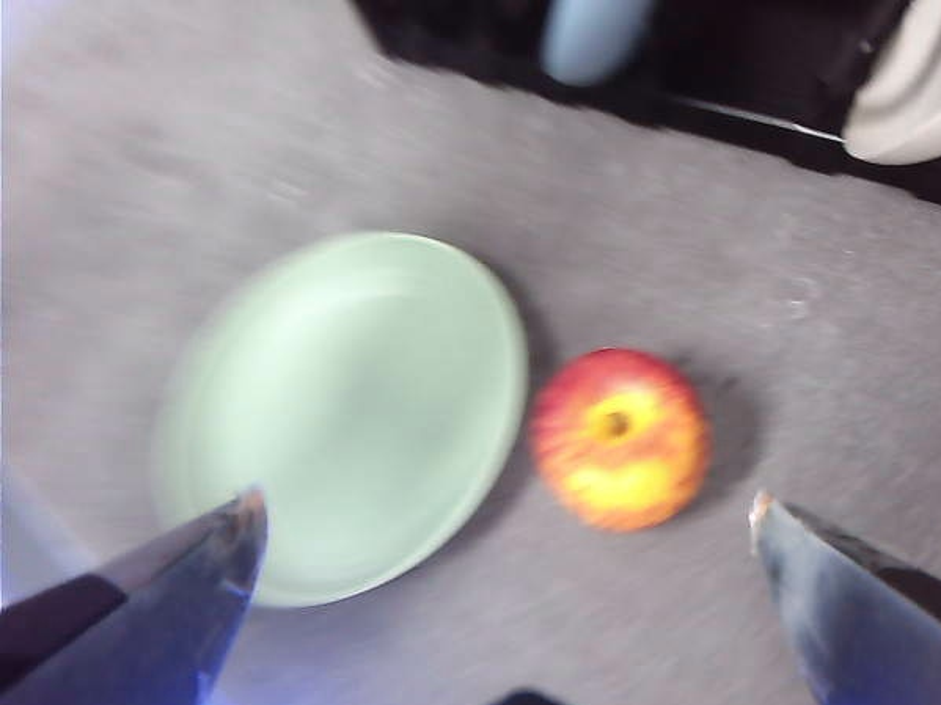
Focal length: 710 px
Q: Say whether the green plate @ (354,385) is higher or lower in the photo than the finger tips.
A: In the photo, the green plate @ (354,385) appears higher than the finger tips.
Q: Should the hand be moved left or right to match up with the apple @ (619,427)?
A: My answer: right.
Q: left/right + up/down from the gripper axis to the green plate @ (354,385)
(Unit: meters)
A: The gripper should go 0.088 meters left and 0.074 meters down.
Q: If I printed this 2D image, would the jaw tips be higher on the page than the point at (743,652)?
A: Yes.
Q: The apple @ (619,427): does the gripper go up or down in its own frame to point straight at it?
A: For pointing at the apple @ (619,427), the required vertical shift in the end effector's frame is down.
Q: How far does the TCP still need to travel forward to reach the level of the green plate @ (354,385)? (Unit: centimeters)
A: Looks like 24.5 centimeters.
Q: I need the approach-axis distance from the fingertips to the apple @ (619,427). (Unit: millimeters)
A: Around 132 millimeters forward.
